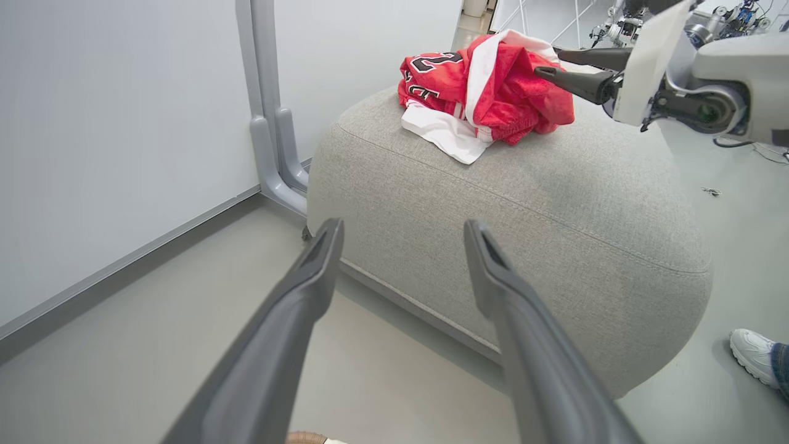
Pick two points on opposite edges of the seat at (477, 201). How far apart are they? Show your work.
Actual span ~ 52.0 cm
Opposite edges: (325, 132), (706, 307)
Span in the image = sqrt((706 - 325)**2 + (307 - 132)**2) = 419 px
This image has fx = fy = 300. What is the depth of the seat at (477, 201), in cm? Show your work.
Distance = focal length * actual span / span in the image = 300 * 52.0 / 419 = 37.2 cm
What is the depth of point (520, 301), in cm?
7.4
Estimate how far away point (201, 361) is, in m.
0.457
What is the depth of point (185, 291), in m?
0.540
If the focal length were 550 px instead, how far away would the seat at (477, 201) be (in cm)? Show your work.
Distance = focal length * actual span / span in the image = 550 * 52.0 / 419 = 68.3 cm
